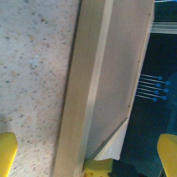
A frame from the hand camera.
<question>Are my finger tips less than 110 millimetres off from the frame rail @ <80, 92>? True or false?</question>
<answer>True</answer>
